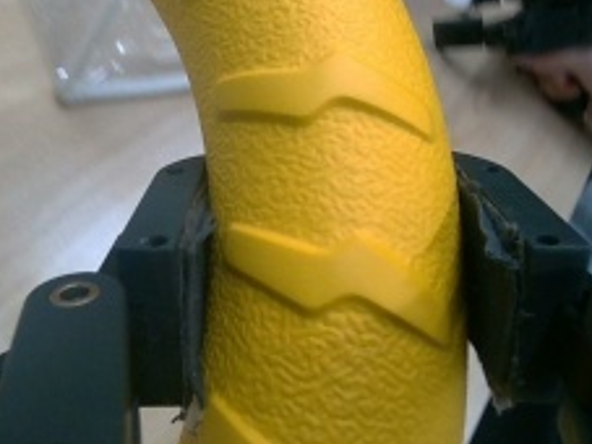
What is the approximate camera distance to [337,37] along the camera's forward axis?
8.7 centimetres

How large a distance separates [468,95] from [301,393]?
0.416m

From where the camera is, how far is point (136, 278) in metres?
0.078

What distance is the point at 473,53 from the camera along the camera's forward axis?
19.14 inches

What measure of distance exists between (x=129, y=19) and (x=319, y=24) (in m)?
0.281

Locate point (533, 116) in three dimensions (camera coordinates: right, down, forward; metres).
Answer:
(0.201, -0.089, 0.478)

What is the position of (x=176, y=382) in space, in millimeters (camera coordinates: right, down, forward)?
(-17, 23, 82)

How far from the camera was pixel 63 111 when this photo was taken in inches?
11.20

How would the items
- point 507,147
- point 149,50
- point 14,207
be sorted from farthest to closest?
point 507,147
point 149,50
point 14,207

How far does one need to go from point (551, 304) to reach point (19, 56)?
293 millimetres

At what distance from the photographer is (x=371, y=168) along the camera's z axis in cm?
8.4

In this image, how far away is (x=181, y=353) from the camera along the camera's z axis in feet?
0.264

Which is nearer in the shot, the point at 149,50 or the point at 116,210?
the point at 116,210

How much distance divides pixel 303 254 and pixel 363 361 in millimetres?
17

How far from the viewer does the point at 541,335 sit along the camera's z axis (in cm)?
8.1

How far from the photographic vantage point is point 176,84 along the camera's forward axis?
32.2cm

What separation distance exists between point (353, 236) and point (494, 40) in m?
0.401

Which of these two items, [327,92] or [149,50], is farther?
[149,50]

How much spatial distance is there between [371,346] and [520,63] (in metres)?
0.448

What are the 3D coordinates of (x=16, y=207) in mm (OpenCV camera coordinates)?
(-124, -6, 250)

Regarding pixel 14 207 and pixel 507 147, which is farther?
pixel 507 147

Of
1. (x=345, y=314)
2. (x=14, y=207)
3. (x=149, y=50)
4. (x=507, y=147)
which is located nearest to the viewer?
(x=345, y=314)

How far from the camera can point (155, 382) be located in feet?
0.270
